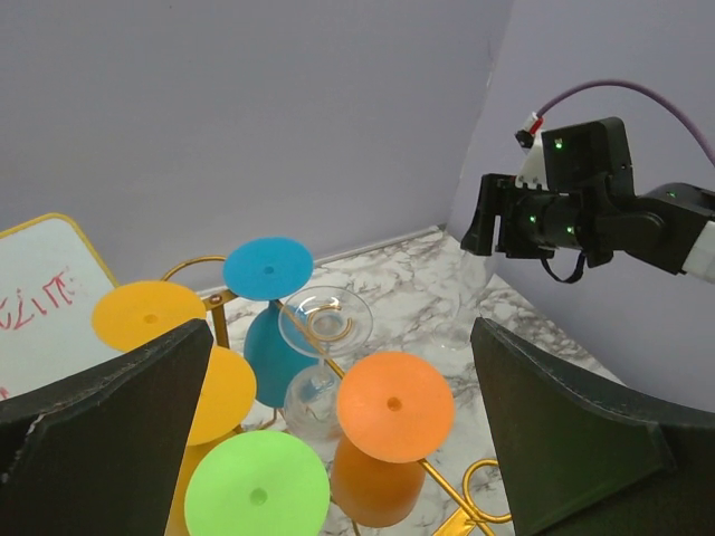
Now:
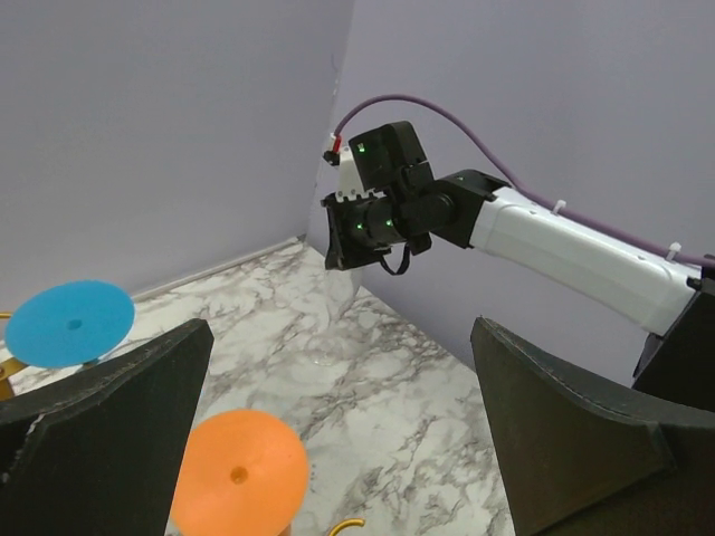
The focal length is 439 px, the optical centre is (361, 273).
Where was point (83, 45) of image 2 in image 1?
[276, 48]
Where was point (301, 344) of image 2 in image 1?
[434, 326]
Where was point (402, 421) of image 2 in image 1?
hidden
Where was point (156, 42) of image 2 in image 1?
[332, 42]
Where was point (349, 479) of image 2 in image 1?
[473, 458]
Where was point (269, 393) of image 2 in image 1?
hidden
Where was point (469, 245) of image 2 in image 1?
moved
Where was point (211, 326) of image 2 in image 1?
[355, 300]
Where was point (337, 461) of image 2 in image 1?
[464, 440]
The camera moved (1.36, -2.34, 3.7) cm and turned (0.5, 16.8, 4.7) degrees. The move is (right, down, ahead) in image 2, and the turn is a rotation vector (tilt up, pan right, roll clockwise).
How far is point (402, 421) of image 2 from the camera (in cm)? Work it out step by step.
Match in image 1: hidden, so can't triangulate
Estimated depth ~ 71.3 cm
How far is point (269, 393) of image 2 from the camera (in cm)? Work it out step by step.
Match in image 1: hidden, so can't triangulate
Estimated depth ~ 69.1 cm
